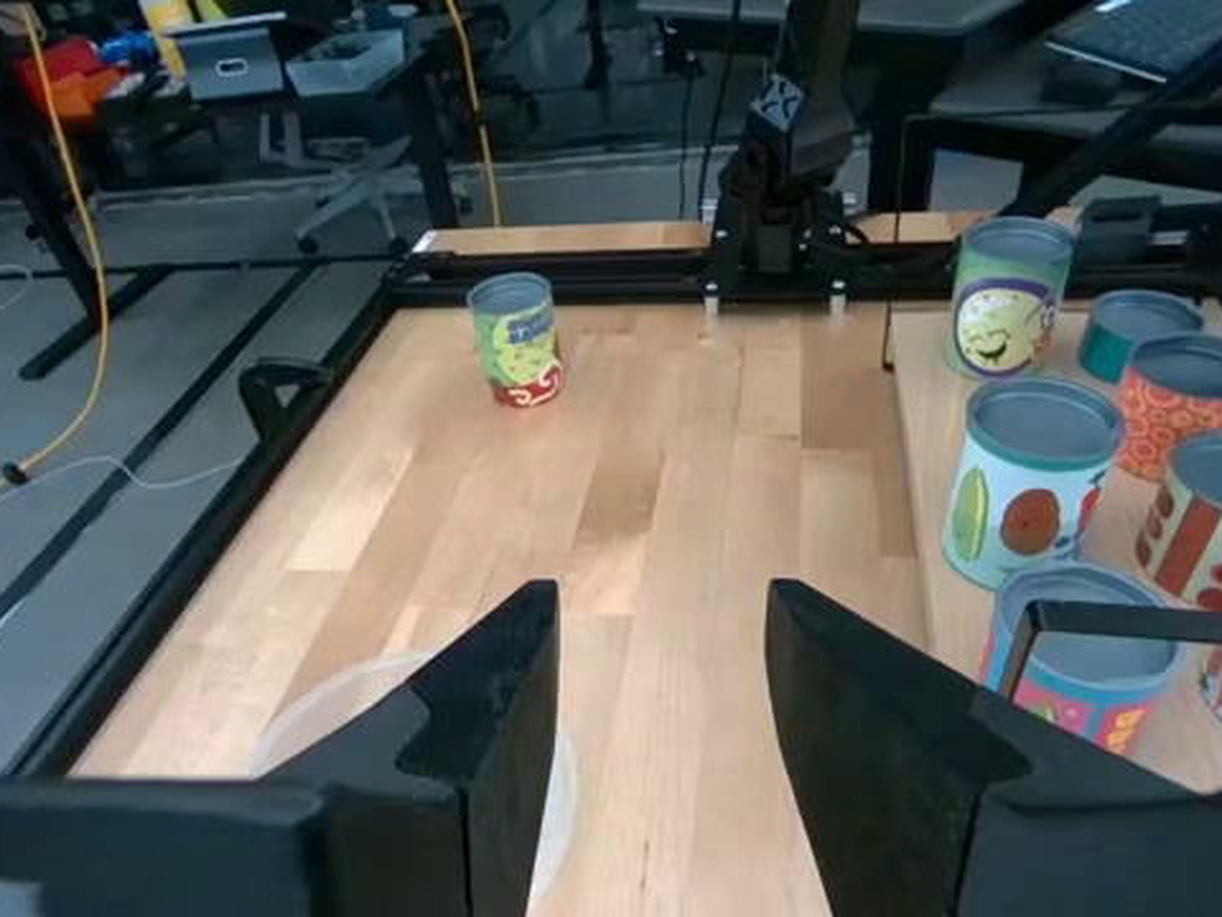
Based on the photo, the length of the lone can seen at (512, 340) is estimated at 10.3 cm.
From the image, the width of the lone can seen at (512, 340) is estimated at 6.2 cm.
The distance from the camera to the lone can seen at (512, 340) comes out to 61.5 cm.
